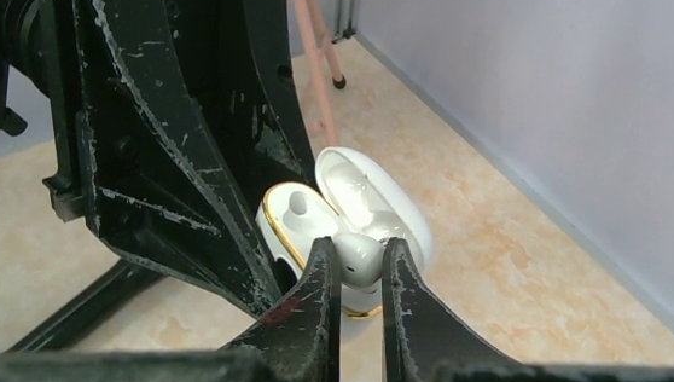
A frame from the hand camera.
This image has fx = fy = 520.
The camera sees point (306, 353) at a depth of 7.4 cm.
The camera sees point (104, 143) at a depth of 17.9 cm.
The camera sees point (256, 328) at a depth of 8.8 cm.
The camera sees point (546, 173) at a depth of 69.1 cm.
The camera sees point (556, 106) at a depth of 63.1 cm.
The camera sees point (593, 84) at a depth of 57.5 cm.
